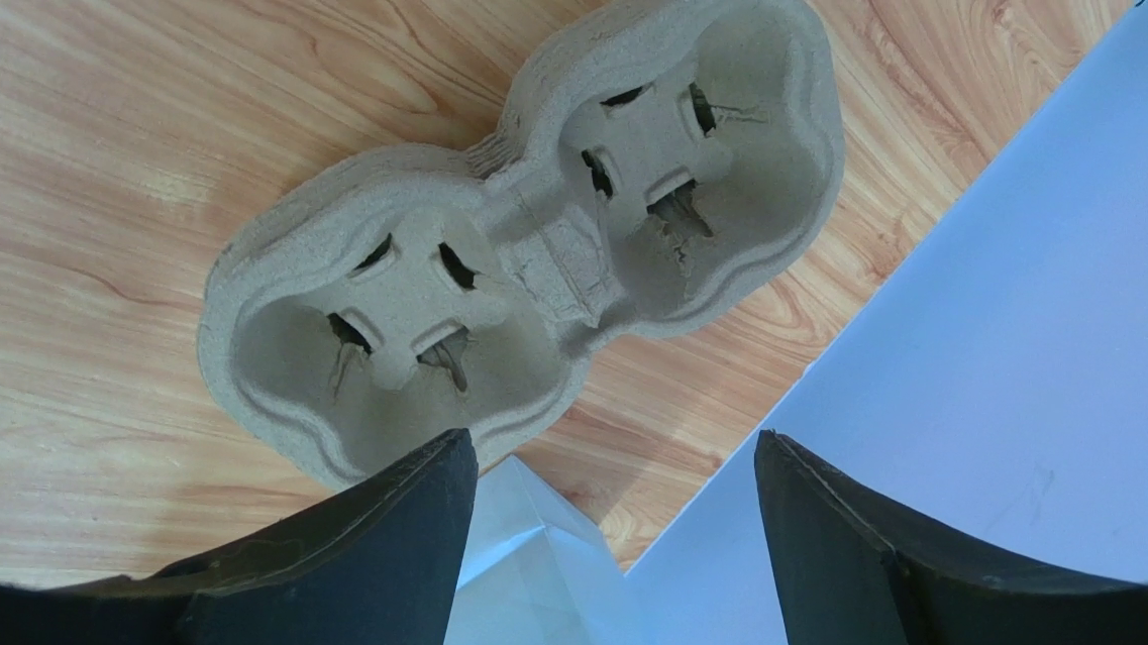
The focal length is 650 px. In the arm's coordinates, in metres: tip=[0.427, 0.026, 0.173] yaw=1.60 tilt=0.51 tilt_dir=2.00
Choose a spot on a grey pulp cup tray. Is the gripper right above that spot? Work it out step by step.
Grey pulp cup tray: pixel (528, 288)
Where the gripper would land: (504, 277)
Gap right in the image ≈ 0.006 m
Gap up in the image ≈ -0.005 m
Image right, in the arm's axes = (cos(yaw), sin(yaw)) = (cos(1.60), sin(1.60)) = (-0.029, 1.000)
Image up, in the arm's axes = (-sin(yaw), cos(yaw)) = (-1.000, -0.029)
Move = gap right × image right + gap up × image up = 0.006 × (-0.029, 1.000) + (-0.005) × (-1.000, -0.029) = (0.005, 0.006) m
Goal = tip + move = (0.427, 0.026) + (0.005, 0.006) = (0.432, 0.032) m
Length of the move = √(0.005² + 0.006²) = 0.008 m
Lined up (within 0.02 m)? 0.008 < 0.02, so yes
